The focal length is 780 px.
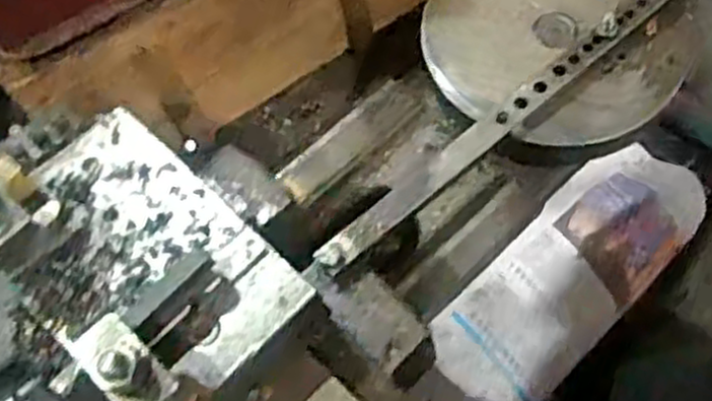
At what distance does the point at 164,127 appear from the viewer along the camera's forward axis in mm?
677

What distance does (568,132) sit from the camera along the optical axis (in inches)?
20.29

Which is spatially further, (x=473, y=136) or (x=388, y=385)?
(x=473, y=136)

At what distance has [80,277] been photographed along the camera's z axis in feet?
1.492

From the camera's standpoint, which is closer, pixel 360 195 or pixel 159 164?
pixel 159 164

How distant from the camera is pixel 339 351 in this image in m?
0.461

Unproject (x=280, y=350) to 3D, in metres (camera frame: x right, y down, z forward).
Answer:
(-0.042, 0.087, 0.454)

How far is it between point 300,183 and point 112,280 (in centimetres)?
15.5

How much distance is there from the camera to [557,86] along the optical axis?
52.0cm

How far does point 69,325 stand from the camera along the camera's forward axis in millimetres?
443

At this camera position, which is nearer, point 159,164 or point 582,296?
point 159,164

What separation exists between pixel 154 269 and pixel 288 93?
315mm

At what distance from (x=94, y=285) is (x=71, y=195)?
60 mm

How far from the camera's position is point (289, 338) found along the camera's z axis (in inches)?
18.07

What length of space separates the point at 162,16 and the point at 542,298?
34.5cm

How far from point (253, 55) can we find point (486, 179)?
0.242 metres

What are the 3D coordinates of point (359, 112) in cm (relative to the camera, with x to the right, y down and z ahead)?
(0.5, -6.2, 56.7)

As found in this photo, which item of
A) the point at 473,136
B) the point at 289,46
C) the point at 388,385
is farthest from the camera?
the point at 289,46

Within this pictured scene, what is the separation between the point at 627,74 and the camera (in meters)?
0.529

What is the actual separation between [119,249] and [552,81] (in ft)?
0.955

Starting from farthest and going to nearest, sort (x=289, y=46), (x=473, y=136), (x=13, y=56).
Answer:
(x=289, y=46)
(x=13, y=56)
(x=473, y=136)

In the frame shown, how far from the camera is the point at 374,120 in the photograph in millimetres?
571

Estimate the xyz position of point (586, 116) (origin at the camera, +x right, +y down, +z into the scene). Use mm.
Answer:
(158, -58, 520)
